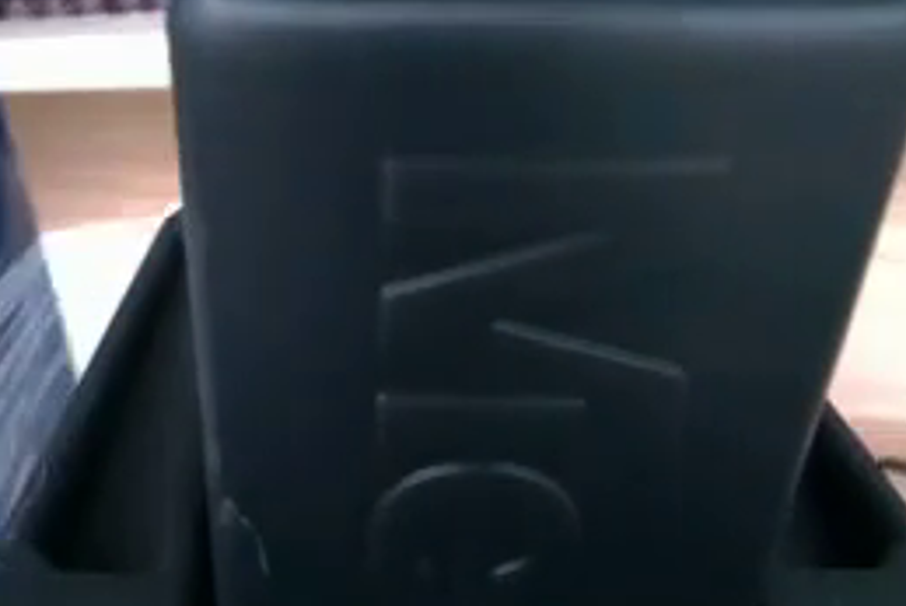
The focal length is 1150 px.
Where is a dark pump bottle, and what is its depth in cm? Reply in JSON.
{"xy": [550, 26], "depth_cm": 5.3}
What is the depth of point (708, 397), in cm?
6.5
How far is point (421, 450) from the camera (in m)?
0.07
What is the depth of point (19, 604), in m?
0.08
